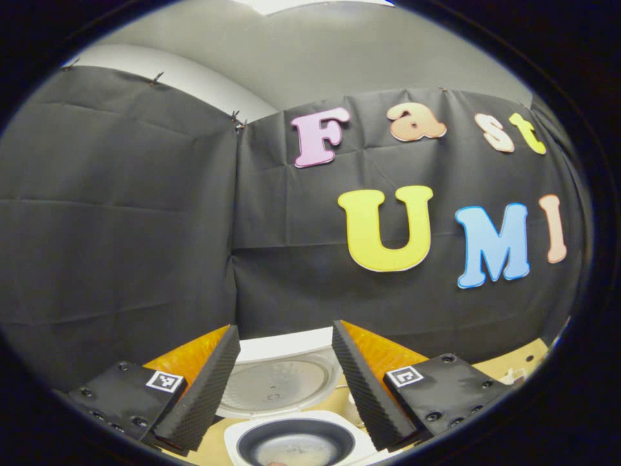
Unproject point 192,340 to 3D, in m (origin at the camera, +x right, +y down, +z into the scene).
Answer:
(-0.459, 0.498, 0.626)

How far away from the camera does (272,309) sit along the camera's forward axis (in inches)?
31.95

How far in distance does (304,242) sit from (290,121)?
732 mm

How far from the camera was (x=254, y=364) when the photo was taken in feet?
0.72

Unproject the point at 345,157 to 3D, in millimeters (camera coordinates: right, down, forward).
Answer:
(153, -354, 802)

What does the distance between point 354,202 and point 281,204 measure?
31.6cm

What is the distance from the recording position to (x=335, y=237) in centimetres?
76.4

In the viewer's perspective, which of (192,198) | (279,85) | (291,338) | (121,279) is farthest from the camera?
(279,85)

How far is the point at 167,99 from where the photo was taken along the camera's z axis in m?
0.61

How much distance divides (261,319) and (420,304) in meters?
0.66

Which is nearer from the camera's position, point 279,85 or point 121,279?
point 121,279

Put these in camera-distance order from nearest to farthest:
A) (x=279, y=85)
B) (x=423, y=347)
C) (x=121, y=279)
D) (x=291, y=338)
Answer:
(x=291, y=338) < (x=121, y=279) < (x=423, y=347) < (x=279, y=85)

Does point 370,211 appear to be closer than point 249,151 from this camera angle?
Yes

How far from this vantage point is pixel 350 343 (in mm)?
106

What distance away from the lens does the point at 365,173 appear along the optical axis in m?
0.76

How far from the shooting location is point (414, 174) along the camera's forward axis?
68.0cm

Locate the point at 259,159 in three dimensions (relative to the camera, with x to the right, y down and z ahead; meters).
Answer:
(-0.256, -0.436, 0.985)

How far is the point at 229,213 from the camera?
0.93 m

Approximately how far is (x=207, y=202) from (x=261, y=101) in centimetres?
250.2

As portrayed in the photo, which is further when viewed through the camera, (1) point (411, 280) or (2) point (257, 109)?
(2) point (257, 109)

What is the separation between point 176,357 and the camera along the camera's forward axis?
0.08 m

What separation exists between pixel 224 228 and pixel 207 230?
96 millimetres

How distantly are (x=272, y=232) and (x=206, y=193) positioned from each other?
36.0 cm
